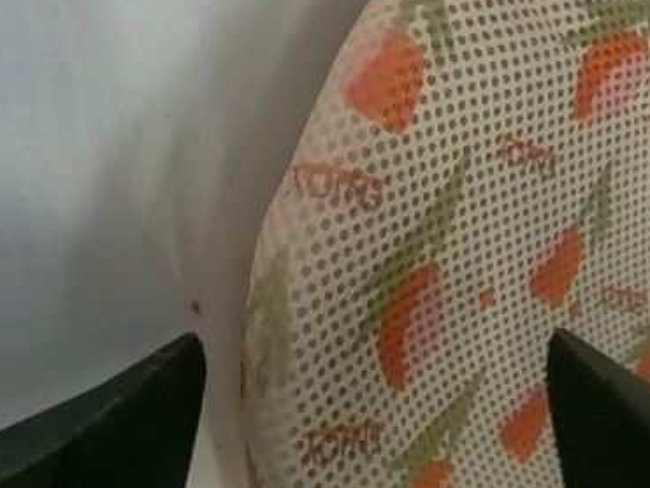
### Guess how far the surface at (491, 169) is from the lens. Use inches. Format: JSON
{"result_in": 6.2}

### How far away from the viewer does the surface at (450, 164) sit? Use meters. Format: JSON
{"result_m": 0.149}

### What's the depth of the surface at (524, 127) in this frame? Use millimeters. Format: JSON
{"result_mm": 162}

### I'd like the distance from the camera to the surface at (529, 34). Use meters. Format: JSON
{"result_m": 0.159}

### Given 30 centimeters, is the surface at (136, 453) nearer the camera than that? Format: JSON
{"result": true}

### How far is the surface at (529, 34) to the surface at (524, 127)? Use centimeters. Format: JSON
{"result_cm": 2.2}

